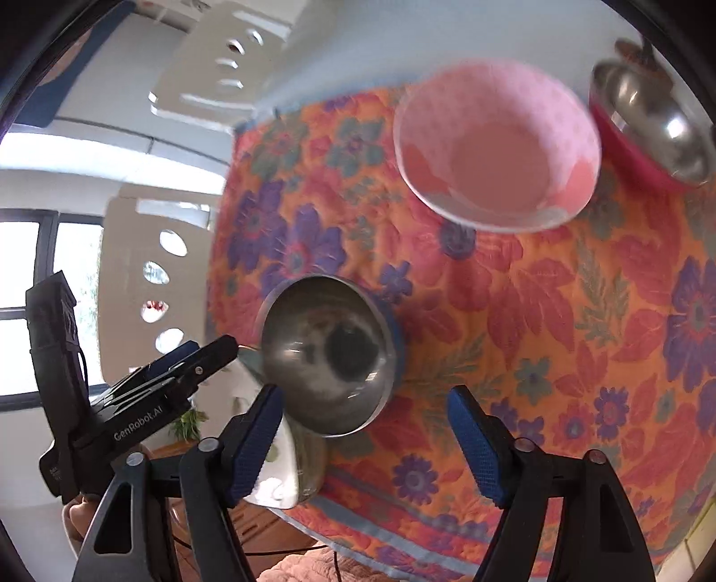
<question>How far is the spot at [453, 404] from the pink bowl at [497, 143]?</question>
<answer>0.211 m</answer>
<question>is the spot at [395, 170] further away than 0.4 m from cam
Write 1 for yes and 0 for no.</question>
<answer>0</answer>
<question>Based on this photo, what's the distance between the spot at [395, 170] and the spot at [160, 275]?</question>
<answer>0.419 m</answer>
